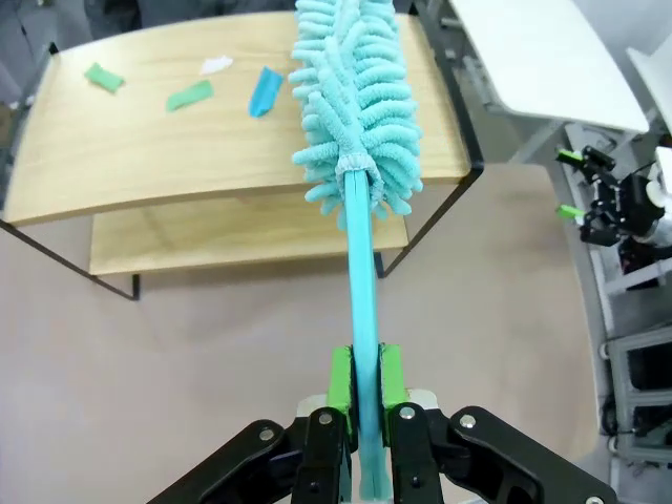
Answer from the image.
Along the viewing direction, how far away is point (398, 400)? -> ~113 mm
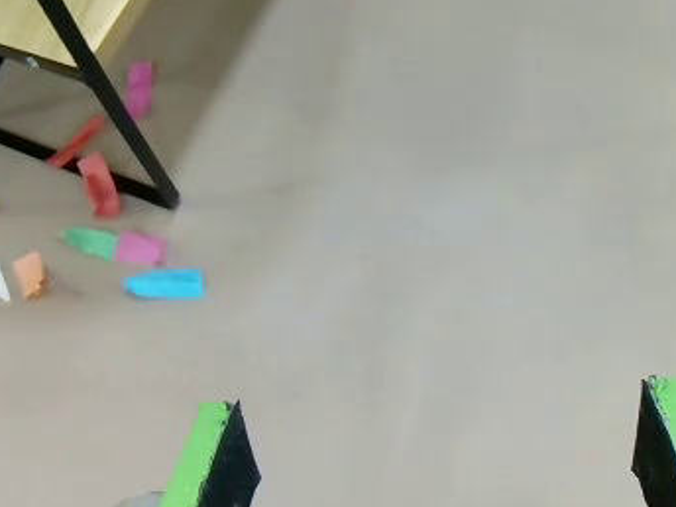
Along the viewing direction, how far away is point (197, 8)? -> ~528 mm
